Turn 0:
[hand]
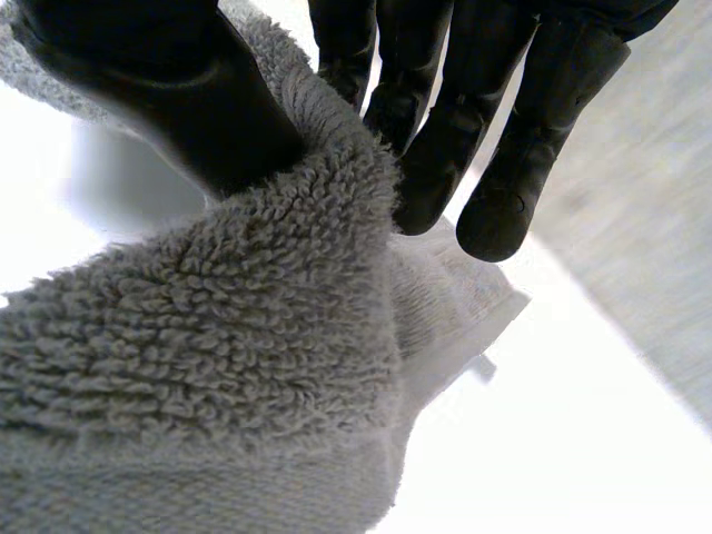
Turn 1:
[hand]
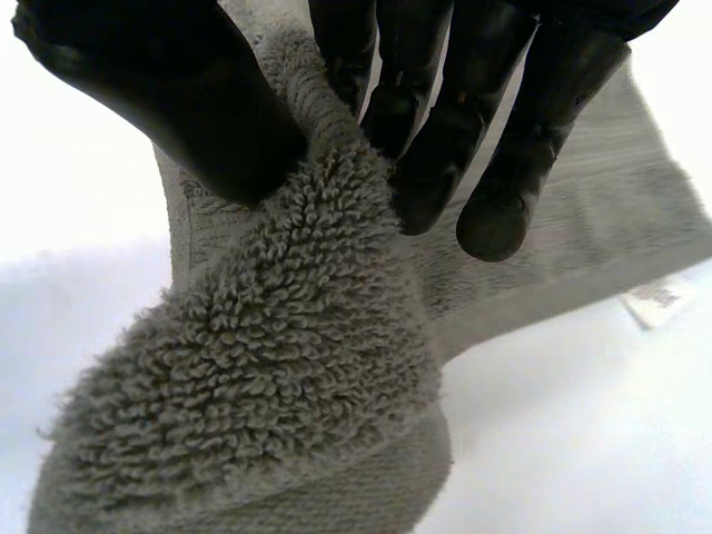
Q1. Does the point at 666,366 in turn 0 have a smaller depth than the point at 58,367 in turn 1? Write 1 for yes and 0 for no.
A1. 0

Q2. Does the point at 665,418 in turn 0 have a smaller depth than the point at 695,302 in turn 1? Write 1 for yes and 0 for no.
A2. 0

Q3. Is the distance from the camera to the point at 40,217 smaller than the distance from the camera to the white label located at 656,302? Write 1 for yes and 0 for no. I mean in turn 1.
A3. 1

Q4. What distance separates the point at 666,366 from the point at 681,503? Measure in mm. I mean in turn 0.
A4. ~167 millimeters

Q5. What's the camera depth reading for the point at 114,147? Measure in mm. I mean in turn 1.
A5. ~223 millimeters

